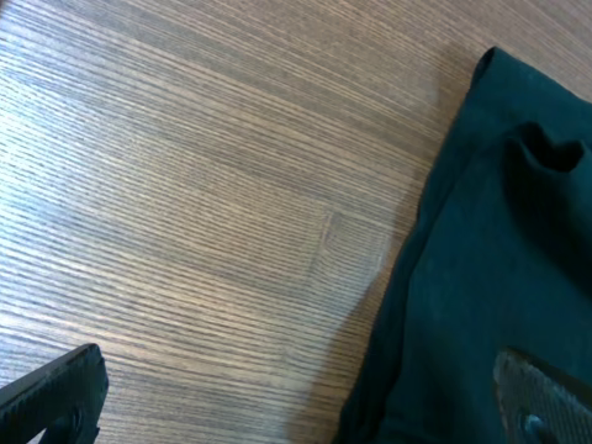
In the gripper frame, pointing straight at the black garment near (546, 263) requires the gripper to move down.
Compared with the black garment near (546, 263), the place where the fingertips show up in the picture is lower.
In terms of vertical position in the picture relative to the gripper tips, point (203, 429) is further down.
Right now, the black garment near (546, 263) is 23.2 centimetres from the gripper tips.
